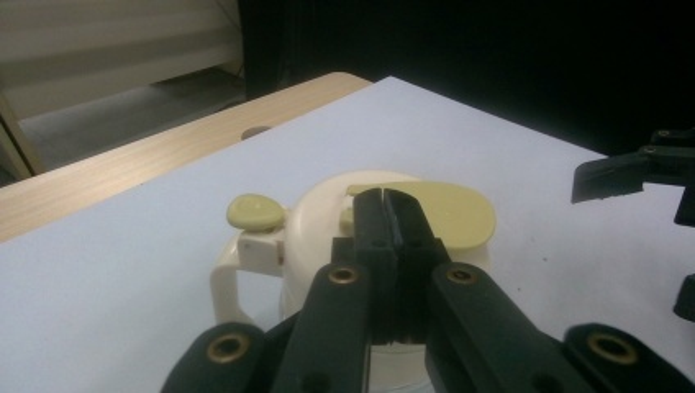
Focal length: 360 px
**The yellow button: more than 2 in from the lens or not? True or false?**
True

**Please identify which of the cream lid at pixel (317, 210) and pixel (64, 341) is nearest the camera. Tell me briefly.**
Going with the cream lid at pixel (317, 210).

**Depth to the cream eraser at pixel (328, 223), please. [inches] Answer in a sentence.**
This image doesn't seem to have a cream eraser in it.

